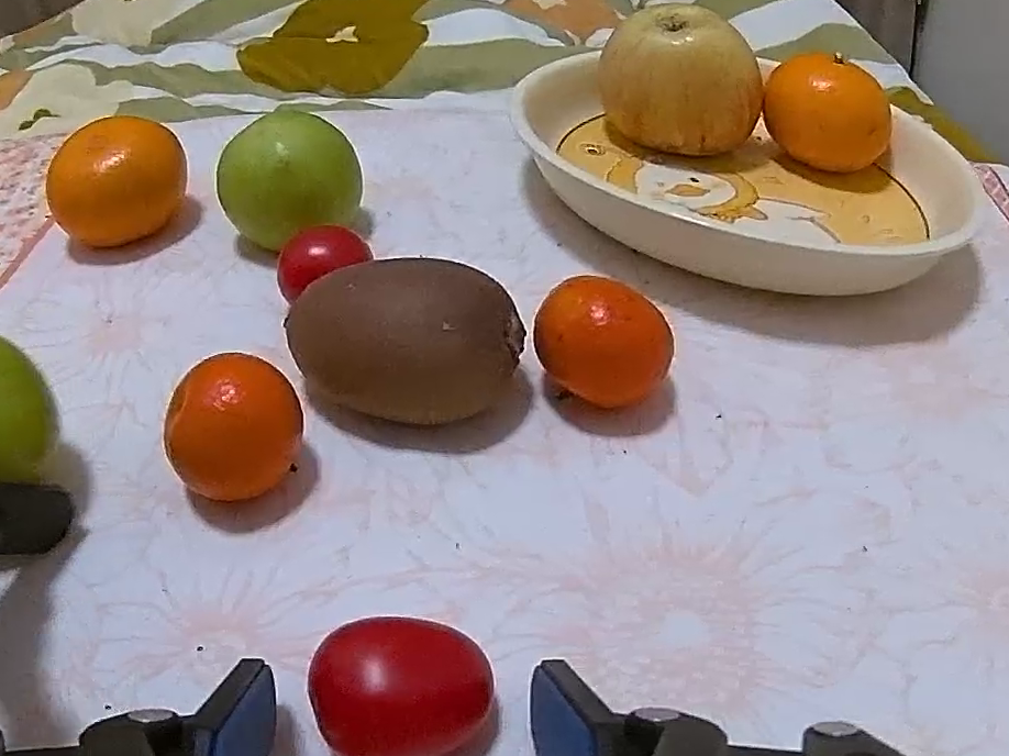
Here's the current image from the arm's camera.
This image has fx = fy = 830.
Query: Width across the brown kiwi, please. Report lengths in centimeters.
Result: Edge to edge, the brown kiwi spans 4.5 cm.
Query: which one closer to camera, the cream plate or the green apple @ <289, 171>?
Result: Of the cream plate and the green apple @ <289, 171>, nearest the camera position is the cream plate.
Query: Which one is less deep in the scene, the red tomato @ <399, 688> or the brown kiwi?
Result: Looking at the red tomato @ <399, 688> and the brown kiwi, the camera sits closer to the red tomato.
